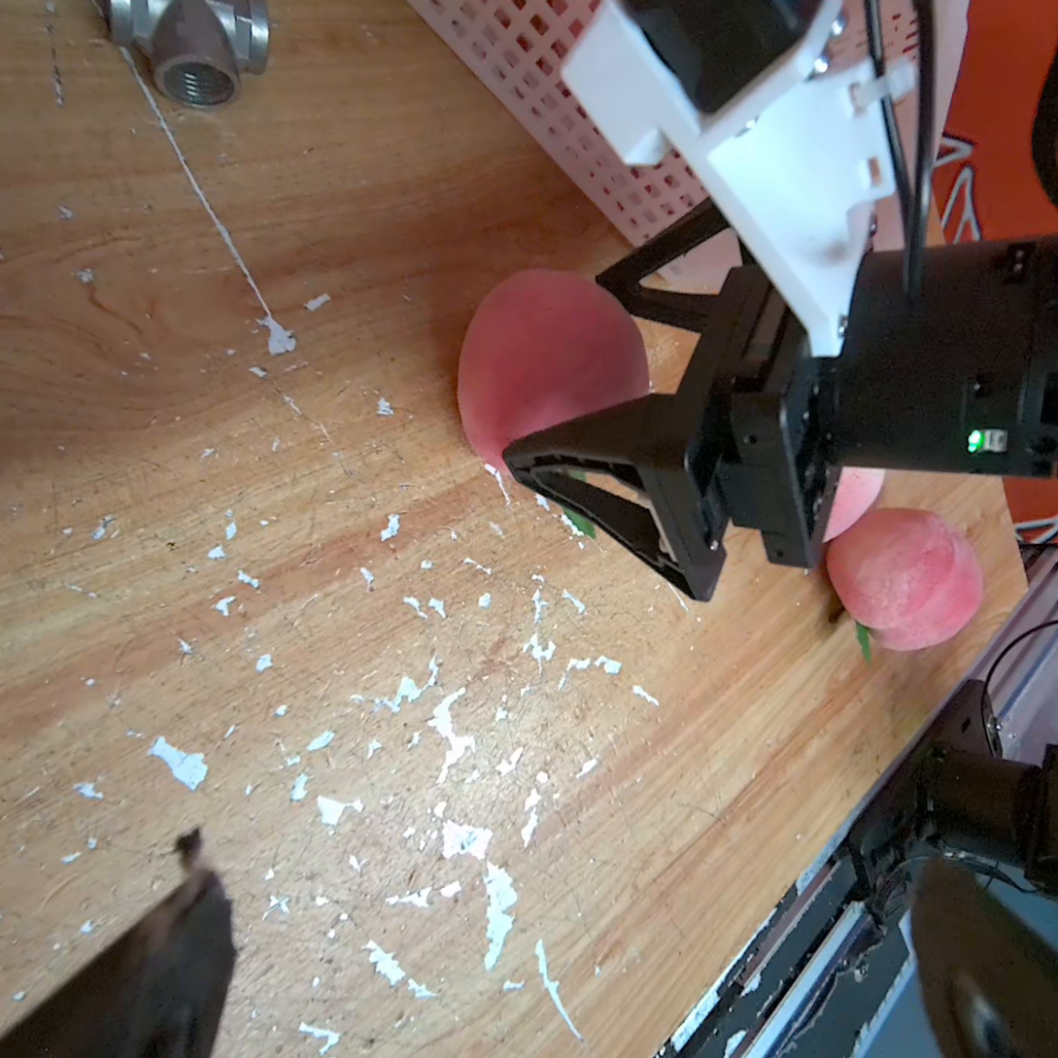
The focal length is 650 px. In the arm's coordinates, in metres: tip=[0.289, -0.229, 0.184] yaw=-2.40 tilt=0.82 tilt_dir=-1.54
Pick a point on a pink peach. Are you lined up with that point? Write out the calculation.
Pink peach: pixel (547, 322)
Spot straight below the gripper: (284, 738)
Offset right in the image: about 0.070 m
Offset up in the image: about 0.137 m
Image right, in the arm's axes = (cos(yaw), sin(yaw)) = (cos(-2.40), sin(-2.40)) = (-0.737, -0.675)
Image up, in the arm's axes = (-sin(yaw), cos(yaw)) = (0.675, -0.737)
Move = offset right * image right + offset up * image up = 0.070 * (-0.737, -0.675) + 0.137 * (0.675, -0.737) = (0.041, -0.148) m
Target = tip + move = (0.289, -0.229) + (0.041, -0.148) = (0.330, -0.377) m
Length of the move = sqrt(0.041^2 + (-0.148)^2) = 0.154 m
Lined up (within 0.02 m)? 0.154 >= 0.02, so no
